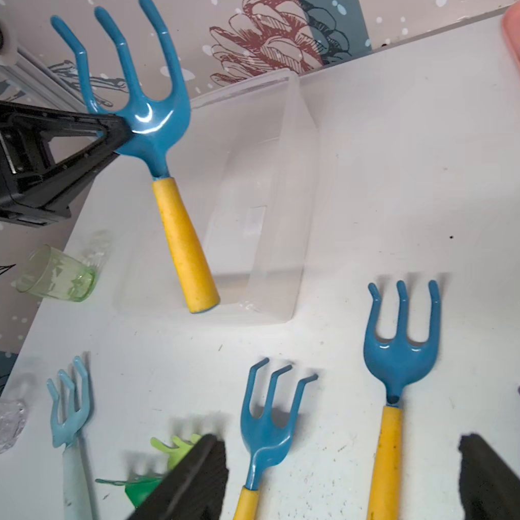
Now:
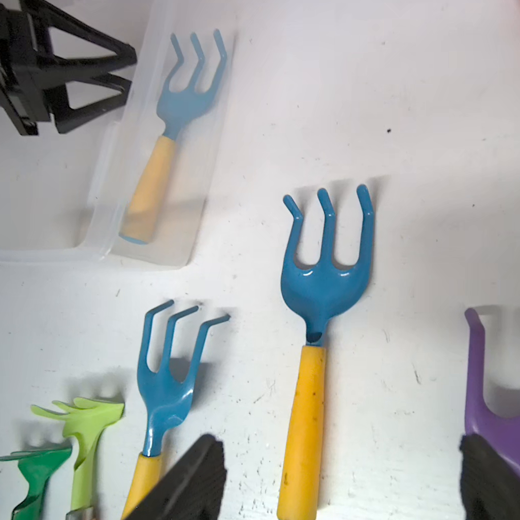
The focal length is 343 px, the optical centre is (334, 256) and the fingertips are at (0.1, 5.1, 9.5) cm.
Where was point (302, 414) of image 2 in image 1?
[384, 463]
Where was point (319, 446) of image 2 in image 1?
[397, 492]
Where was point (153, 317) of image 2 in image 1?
[255, 372]
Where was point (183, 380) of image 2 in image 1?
[283, 428]
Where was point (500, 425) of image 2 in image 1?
out of view
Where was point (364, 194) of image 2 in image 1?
[433, 287]
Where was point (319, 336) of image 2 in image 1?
[396, 399]
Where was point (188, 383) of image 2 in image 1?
[286, 430]
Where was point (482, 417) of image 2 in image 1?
out of view
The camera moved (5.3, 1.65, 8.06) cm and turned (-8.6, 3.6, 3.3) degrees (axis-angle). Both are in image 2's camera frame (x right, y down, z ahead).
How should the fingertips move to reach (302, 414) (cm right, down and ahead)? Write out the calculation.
Match in image 1: (384, 463)
Lens distortion: small
Corrected for the turn = (384, 463) rotated by (8.6, -3.6, -3.3) degrees = (369, 395)
Parallax in x = 369 - 302 = 67 px
Pixels from centre = 369 - 334 = 35 px
Depth = (focal length * move right - pixels from centre * move ahead) / parallax = (343 * 5.3 - 35 * 8.06) / 67 = (1817.9 - 282.1) / 67 = 1535.8 / 67 = 22.9 cm
Right of the camera ~ -2.2 cm
Down from the camera ~ 9.9 cm
Offset = (right, down, depth) - fingertips = (-2.2, 9.9, 22.9) - (0.1, 5.1, 9.5) = (-2.3, 4.8, 13.4) cm
Is that point where the fingertips would close? no
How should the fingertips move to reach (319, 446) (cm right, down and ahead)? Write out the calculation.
Match in image 1: (397, 492)
Lens distortion: small
Corrected for the turn = (397, 492) rotated by (8.6, -3.6, -3.3) degrees = (381, 418)
Parallax in x = 381 - 319 = 62 px
Pixels from centre = 381 - 334 = 47 px
Depth = (focal length * move right - pixels from centre * move ahead) / parallax = (343 * 5.3 - 47 * 8.06) / 62 = (1817.9 - 378.82) / 62 = 1439.08 / 62 = 23.2 cm
Right of the camera ~ -1.0 cm
Down from the camera ~ 12.0 cm
Offset = (right, down, depth) - fingertips = (-1.0, 12.0, 23.2) - (0.1, 5.1, 9.5) = (-1.1, 6.9, 13.7) cm
Is that point where the fingertips would close? no
